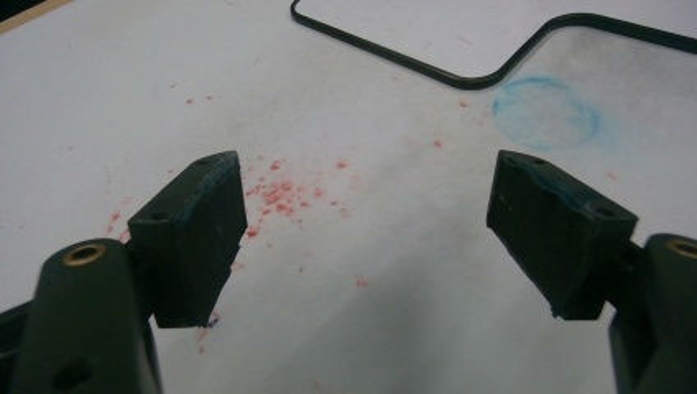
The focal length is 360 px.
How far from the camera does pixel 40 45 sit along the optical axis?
283 mm

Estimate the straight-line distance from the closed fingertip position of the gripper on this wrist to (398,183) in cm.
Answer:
5.3

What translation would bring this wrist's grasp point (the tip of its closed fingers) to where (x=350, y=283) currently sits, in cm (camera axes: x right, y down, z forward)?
(-0.4, 3.7, 2.7)

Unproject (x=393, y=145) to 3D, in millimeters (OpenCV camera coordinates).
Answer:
(21, -25, 170)

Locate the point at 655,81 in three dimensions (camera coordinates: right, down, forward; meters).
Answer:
(0.145, -0.055, 0.168)

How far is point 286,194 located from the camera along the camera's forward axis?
163 millimetres

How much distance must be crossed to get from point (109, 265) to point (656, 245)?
4.18 inches

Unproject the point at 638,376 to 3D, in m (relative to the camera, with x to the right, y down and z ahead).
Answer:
(0.052, 0.032, 0.063)

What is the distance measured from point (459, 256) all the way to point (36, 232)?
0.196 metres

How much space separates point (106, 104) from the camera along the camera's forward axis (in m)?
0.225

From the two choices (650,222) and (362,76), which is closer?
(650,222)

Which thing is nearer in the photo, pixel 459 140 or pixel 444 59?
pixel 459 140

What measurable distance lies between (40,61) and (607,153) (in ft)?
1.222

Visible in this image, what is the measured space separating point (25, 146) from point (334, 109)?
0.613 feet

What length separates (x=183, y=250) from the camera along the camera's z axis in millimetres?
72

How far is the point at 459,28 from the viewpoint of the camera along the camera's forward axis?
208 mm

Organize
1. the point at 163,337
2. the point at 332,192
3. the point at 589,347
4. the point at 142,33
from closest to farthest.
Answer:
the point at 589,347 → the point at 163,337 → the point at 332,192 → the point at 142,33

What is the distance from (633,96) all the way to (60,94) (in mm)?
337

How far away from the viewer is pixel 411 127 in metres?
0.175

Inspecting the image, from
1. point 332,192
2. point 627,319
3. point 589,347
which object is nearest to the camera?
point 627,319

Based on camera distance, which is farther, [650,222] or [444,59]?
[444,59]

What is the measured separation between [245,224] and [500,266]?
9.1 cm

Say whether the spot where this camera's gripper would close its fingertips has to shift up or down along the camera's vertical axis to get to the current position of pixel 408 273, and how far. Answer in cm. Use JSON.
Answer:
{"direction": "down", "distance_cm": 3.3}

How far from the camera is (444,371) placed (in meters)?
0.114

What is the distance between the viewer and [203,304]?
0.079 m

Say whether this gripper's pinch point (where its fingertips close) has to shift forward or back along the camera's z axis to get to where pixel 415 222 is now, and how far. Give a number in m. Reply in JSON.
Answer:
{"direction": "forward", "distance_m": 0.038}

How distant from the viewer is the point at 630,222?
7.1cm
